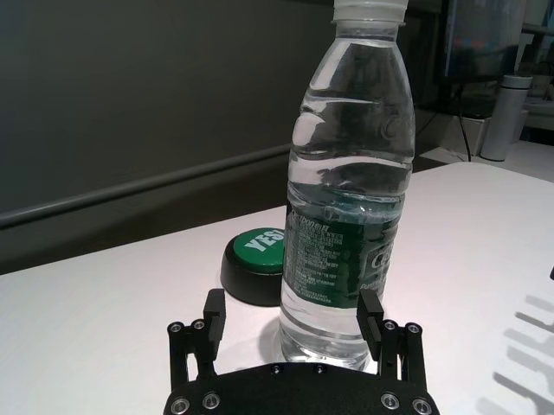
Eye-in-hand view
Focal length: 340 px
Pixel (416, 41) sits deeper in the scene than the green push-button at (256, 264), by 80.1 centimeters.
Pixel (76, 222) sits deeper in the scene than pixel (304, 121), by 55.2 centimeters.
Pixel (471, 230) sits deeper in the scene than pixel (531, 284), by 9.1 centimeters.
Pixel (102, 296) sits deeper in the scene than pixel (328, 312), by 10.4 centimeters.
